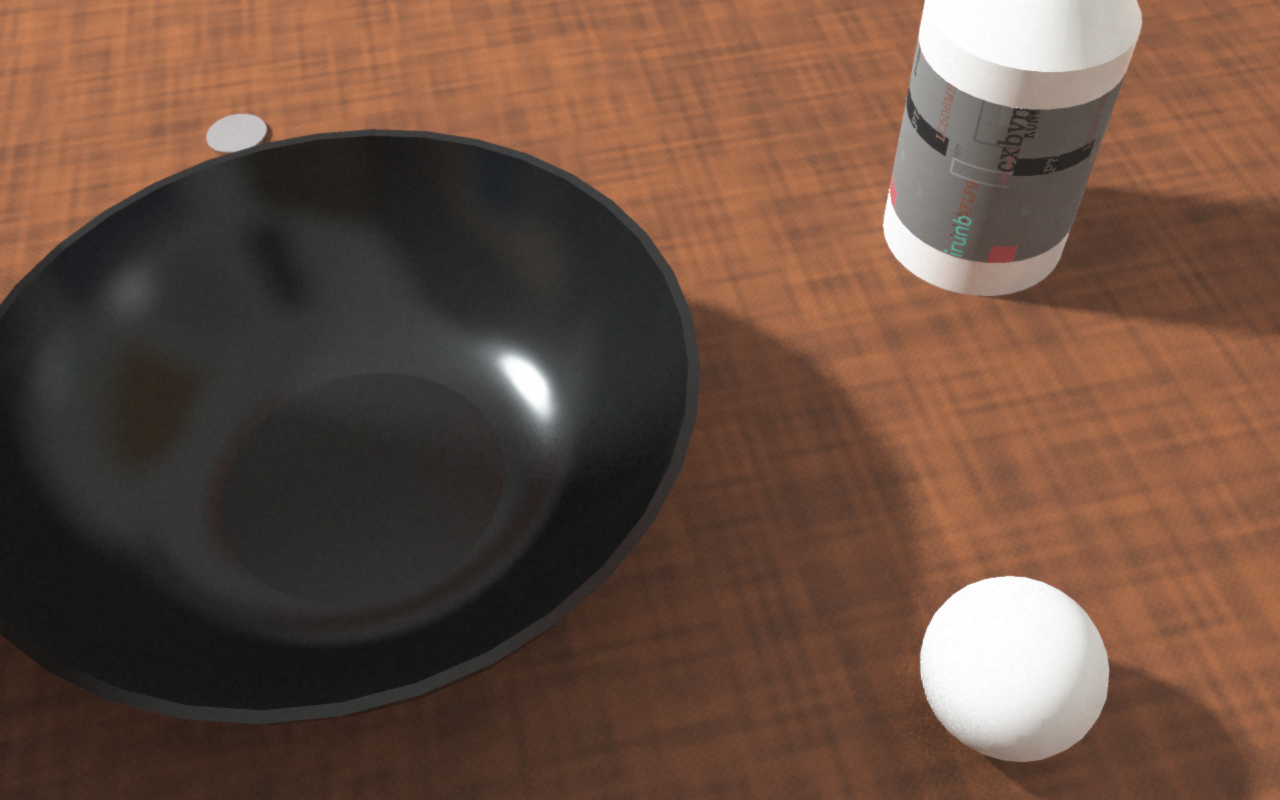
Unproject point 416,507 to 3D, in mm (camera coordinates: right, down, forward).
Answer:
(-62, 30, 343)

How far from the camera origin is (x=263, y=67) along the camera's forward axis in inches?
18.75

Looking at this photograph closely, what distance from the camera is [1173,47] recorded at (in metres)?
0.475

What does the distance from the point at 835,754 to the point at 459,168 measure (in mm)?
199

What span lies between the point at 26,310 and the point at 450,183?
0.122 metres

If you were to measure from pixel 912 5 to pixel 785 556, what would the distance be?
0.872ft

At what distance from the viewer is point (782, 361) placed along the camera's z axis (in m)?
0.380

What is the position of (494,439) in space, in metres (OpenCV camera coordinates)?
(-0.042, 0.011, 0.358)

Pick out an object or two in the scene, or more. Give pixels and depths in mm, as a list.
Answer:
- coin (236, 133): 449 mm

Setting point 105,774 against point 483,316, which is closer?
point 105,774

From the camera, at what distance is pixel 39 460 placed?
0.322 metres

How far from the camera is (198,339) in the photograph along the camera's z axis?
14.39 inches

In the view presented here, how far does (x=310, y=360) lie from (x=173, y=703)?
14.2 centimetres

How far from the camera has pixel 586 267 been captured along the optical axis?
357 millimetres

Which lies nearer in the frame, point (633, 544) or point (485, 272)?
point (633, 544)

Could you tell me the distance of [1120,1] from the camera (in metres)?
0.329

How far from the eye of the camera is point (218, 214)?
1.201 ft

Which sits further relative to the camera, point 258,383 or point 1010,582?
point 258,383
